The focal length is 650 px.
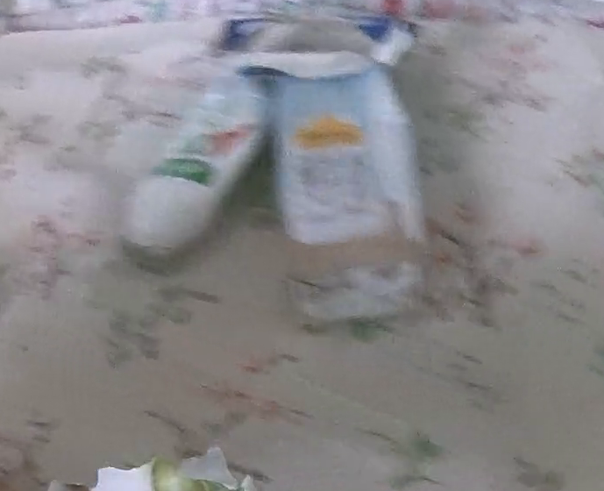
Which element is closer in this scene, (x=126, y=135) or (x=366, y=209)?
(x=366, y=209)

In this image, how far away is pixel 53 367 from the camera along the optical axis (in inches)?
10.72

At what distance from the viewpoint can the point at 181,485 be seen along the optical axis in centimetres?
11.5

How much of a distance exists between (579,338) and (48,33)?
1.365ft

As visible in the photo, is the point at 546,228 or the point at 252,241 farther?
the point at 252,241

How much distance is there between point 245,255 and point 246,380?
6.2 cm

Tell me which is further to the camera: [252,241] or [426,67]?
[426,67]

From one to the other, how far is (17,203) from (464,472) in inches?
10.92

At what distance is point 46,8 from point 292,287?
0.43 metres

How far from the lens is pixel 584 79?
0.31m

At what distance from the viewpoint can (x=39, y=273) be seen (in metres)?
0.31

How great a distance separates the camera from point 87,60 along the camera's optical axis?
16.31 inches

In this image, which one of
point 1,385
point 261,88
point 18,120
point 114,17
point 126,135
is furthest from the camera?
point 114,17

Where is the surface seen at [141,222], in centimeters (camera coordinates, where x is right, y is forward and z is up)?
(-6.9, 27.8, 1.1)

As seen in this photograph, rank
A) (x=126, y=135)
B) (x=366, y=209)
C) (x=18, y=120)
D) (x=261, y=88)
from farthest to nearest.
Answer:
(x=18, y=120) > (x=126, y=135) > (x=261, y=88) > (x=366, y=209)

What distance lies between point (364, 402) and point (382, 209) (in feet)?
0.23

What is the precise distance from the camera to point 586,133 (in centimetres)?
28.7

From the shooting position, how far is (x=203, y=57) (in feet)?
1.27

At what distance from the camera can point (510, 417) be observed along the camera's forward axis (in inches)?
8.45

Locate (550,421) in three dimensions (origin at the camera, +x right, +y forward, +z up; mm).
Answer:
(87, 210, -58)

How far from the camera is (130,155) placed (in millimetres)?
348

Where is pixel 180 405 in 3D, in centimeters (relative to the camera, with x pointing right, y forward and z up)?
(-4.8, 24.6, -6.1)

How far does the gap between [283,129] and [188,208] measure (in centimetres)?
5.3
